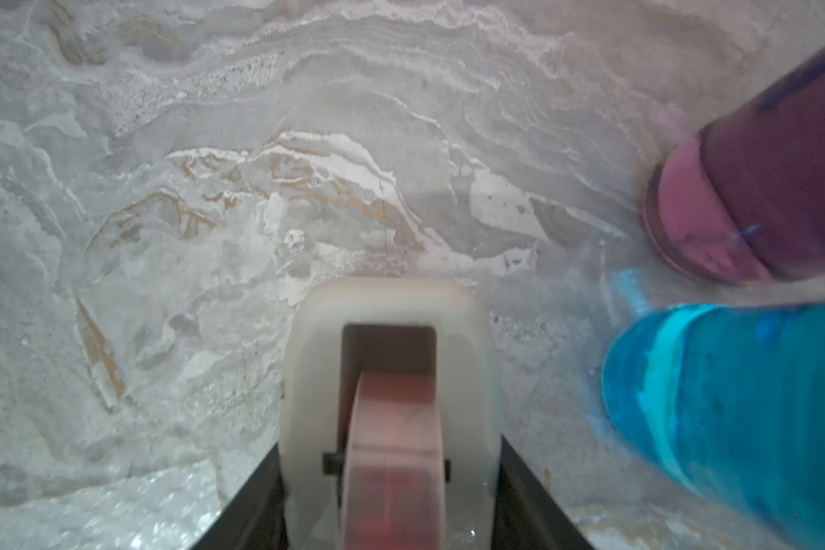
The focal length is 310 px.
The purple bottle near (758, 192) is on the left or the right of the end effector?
right
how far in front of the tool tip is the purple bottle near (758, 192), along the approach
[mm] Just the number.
21
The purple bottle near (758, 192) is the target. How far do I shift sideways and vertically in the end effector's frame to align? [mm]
right: 97 and up: 69
